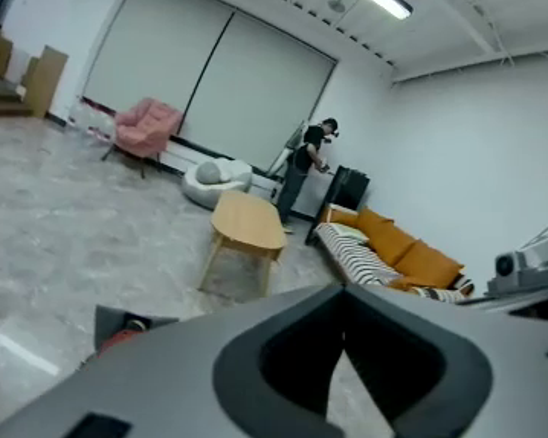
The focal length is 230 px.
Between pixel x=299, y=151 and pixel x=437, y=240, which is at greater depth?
pixel x=299, y=151
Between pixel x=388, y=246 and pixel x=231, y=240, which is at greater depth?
pixel x=388, y=246
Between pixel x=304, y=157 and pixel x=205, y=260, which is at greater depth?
pixel x=304, y=157
